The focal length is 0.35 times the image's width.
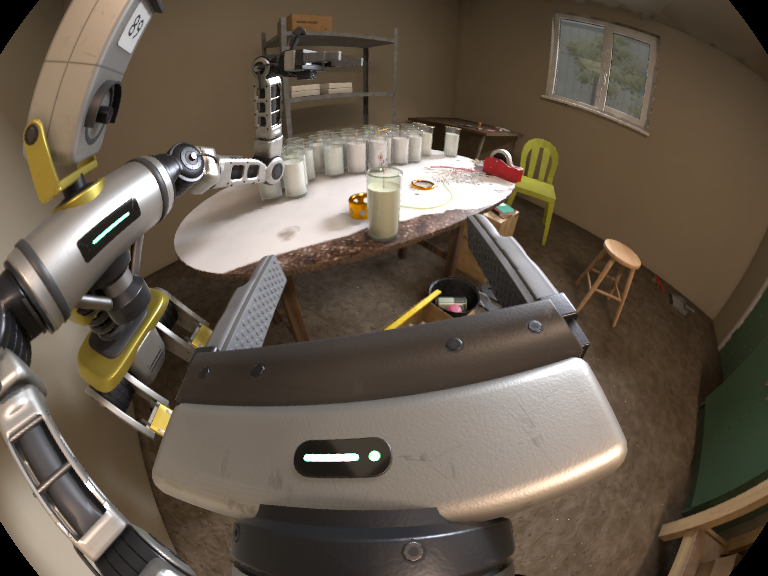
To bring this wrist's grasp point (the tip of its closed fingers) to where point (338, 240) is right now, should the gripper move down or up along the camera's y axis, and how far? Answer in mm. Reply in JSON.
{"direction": "up", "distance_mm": 91}

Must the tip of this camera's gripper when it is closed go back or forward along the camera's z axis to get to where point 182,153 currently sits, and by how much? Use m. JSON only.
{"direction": "forward", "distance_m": 0.202}

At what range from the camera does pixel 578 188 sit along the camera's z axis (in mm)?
2241

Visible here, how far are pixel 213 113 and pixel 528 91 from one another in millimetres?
3034

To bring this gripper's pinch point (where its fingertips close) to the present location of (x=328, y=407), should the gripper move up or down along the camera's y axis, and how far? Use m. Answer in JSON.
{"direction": "down", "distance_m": 0.047}

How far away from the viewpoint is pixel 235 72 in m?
1.335

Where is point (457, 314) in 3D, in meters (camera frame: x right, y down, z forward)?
(0.356, 0.128, 1.274)

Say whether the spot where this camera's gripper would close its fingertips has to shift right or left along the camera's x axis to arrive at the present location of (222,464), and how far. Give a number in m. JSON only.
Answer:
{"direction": "left", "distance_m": 0.027}

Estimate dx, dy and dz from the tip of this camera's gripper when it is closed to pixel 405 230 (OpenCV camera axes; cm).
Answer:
(6.2, -12.3, 52.3)

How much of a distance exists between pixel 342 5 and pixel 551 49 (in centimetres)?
210.8

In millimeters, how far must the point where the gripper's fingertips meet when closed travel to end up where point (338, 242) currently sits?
493

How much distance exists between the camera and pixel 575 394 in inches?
1.63

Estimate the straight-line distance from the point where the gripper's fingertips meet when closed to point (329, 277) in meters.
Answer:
1.544

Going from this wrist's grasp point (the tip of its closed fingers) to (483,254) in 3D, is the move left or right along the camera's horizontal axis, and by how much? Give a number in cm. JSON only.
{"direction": "right", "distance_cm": 5.5}

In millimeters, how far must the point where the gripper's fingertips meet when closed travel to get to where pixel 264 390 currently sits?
106

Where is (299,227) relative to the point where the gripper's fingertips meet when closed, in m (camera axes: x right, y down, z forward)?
(-0.216, -0.138, 0.529)

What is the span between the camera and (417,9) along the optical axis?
5.808 ft

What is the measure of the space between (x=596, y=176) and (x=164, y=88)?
150.67 inches

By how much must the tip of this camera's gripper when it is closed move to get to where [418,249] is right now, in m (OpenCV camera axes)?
(0.254, -0.252, 1.757)

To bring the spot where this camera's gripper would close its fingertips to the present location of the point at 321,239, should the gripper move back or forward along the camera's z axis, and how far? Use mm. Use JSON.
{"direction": "forward", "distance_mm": 484}
